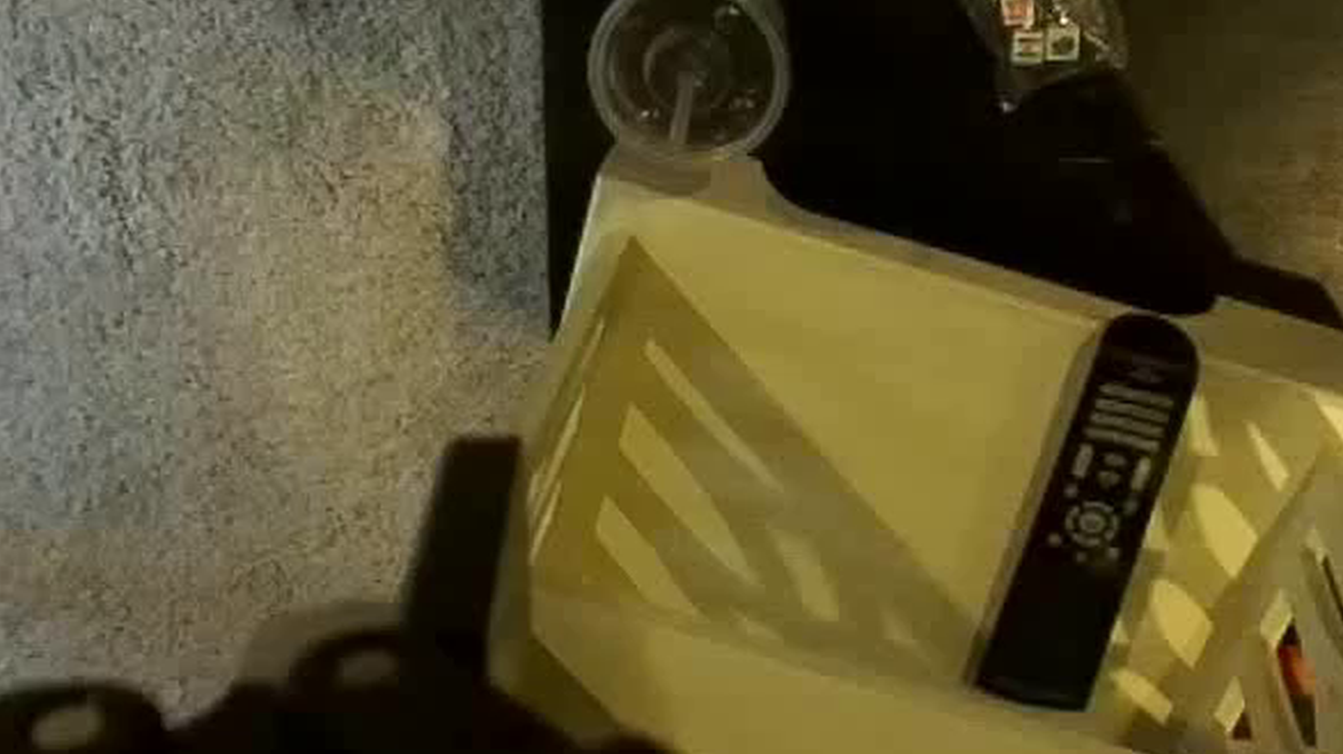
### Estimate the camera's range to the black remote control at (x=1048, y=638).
90 centimetres

